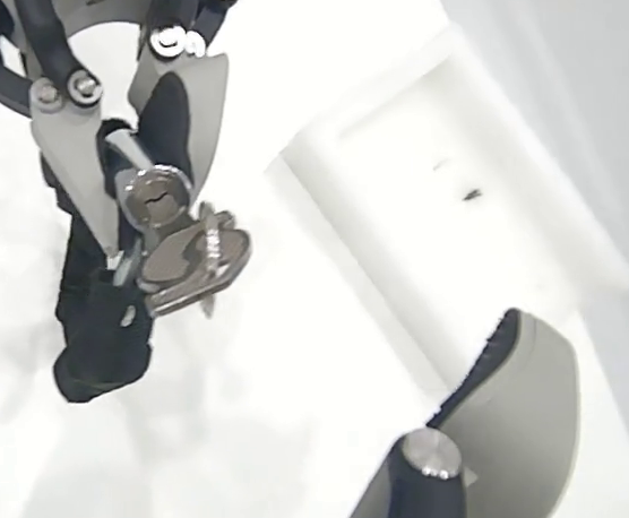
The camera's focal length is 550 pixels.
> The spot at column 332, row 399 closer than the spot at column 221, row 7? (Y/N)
N
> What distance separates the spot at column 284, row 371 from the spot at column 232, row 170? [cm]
About 16.7 cm, straight-line.
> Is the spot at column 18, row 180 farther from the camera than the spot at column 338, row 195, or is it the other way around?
The spot at column 338, row 195.
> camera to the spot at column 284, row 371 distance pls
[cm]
Somewhere near 43.5 cm.
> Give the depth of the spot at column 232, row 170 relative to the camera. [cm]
44.2 cm from the camera.
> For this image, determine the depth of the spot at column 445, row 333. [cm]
47.0 cm from the camera.
